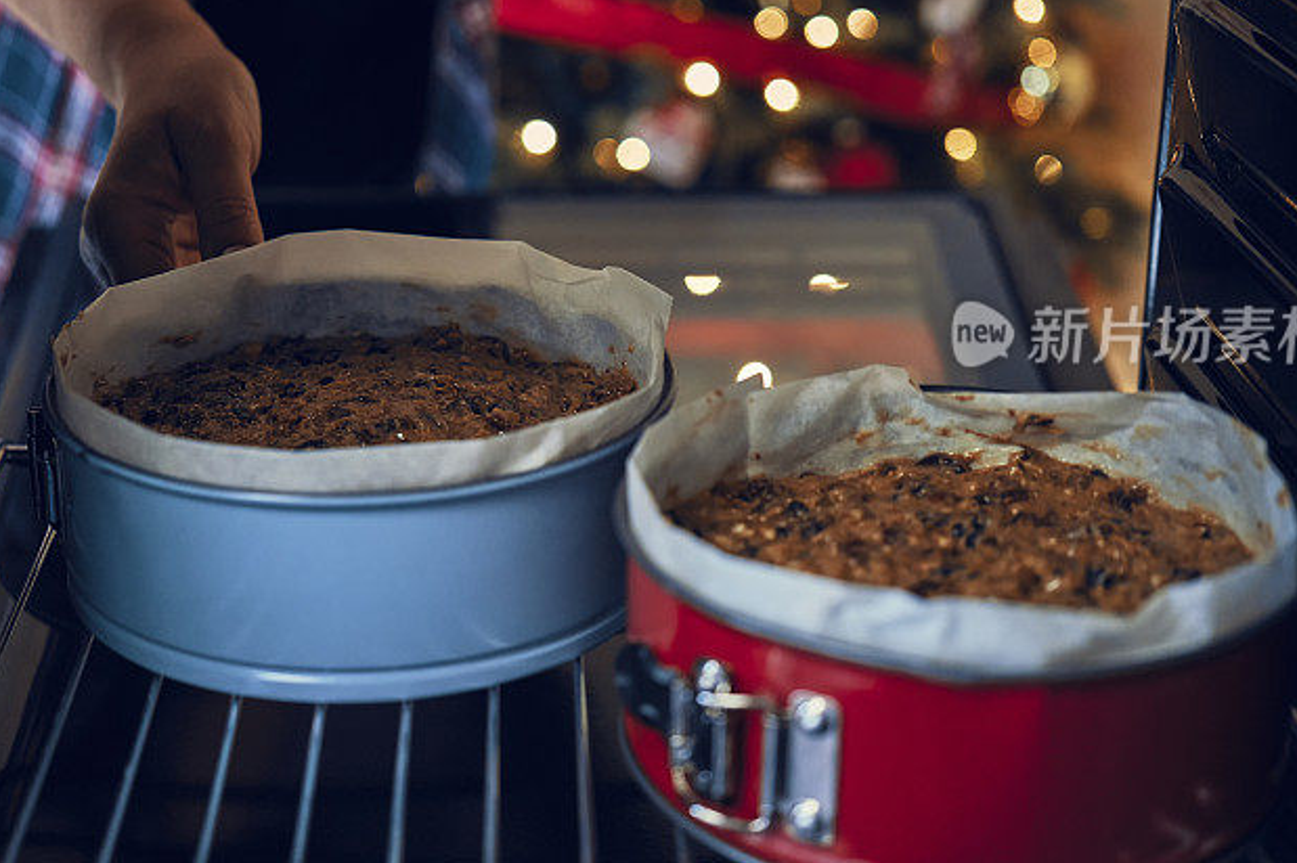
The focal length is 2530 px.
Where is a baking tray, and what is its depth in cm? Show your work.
Location: (346, 577)
Endpoints: (70, 570), (623, 577)
Size in pixels = sqrt((623 - 70)^2 + (577 - 570)^2) = 553 px
Physical size: about 20.1 cm
Distance = focal length * physical size / size in pixels = 2530 * 20.1 / 553 = 92.0 cm
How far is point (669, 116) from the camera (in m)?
2.454
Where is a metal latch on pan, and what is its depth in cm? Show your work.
Location: (723, 748)
Endpoints: (617, 667), (834, 807)
Size in pixels = sqrt((834 - 617)^2 + (807 - 667)^2) = 258 px
Physical size: about 8.5 cm
Distance = focal length * physical size / size in pixels = 2530 * 8.5 / 258 = 83.4 cm
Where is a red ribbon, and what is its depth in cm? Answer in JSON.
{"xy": [719, 47], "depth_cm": 237.9}
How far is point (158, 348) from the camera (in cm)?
105.8
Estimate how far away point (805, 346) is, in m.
1.189
